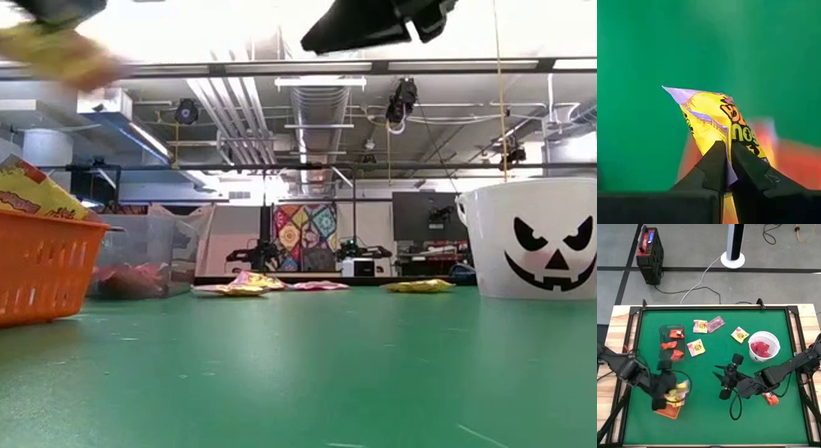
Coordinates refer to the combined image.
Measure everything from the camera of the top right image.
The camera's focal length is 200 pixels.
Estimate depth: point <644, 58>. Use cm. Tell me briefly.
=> Point <644, 58> appears at a camera distance of 31.2 cm.
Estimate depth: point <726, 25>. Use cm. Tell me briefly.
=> Point <726, 25> appears at a camera distance of 31.9 cm.
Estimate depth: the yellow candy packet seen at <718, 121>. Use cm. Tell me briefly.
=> The yellow candy packet seen at <718, 121> appears at a camera distance of 11.1 cm.
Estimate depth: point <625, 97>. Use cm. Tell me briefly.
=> Point <625, 97> appears at a camera distance of 29.9 cm.
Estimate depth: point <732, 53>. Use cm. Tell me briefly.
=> Point <732, 53> appears at a camera distance of 30.8 cm.
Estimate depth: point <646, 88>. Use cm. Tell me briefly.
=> Point <646, 88> appears at a camera distance of 30.1 cm.
